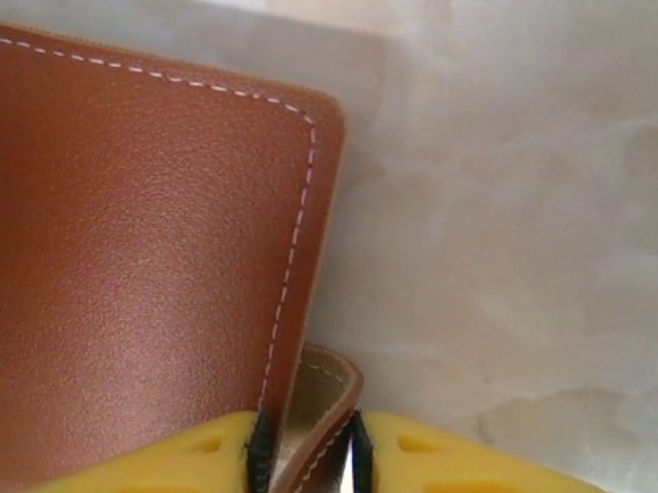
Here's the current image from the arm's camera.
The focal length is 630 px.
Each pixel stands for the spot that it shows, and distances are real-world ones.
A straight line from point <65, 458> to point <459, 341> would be 8 centimeters long.
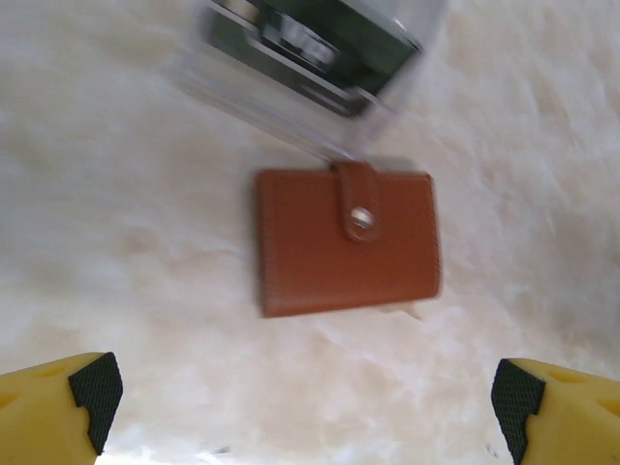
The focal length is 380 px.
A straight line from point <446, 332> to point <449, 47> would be 19 centimeters long.
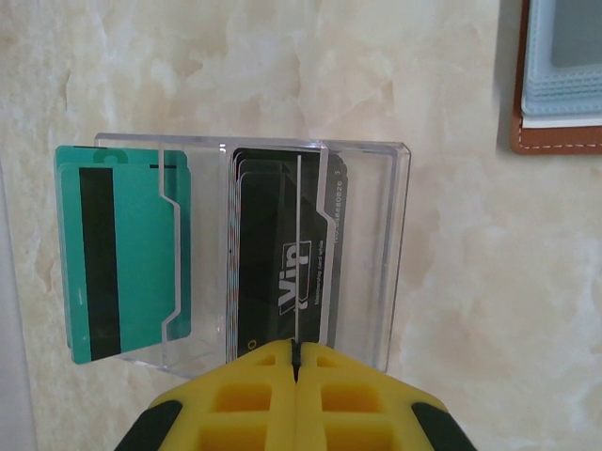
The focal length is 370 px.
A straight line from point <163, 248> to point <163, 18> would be 14 centimeters long.
